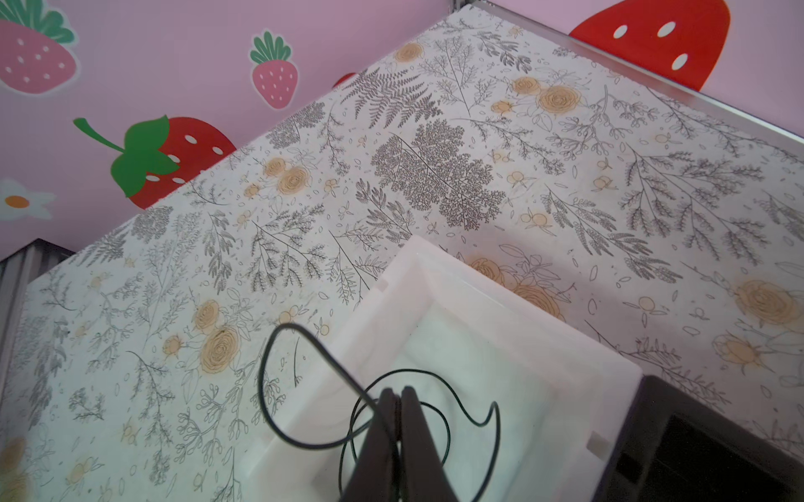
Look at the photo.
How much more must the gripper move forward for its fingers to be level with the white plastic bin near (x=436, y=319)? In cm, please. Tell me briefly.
10.8 cm more.
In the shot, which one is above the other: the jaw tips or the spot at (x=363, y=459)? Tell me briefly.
The jaw tips appear above the spot at (x=363, y=459) in the shot.
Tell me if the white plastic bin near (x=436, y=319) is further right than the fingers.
Yes
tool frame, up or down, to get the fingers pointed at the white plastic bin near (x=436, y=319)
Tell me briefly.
Move the gripper down.
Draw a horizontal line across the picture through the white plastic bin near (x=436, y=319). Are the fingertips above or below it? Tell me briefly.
The fingertips appear below the white plastic bin near (x=436, y=319) in the picture.
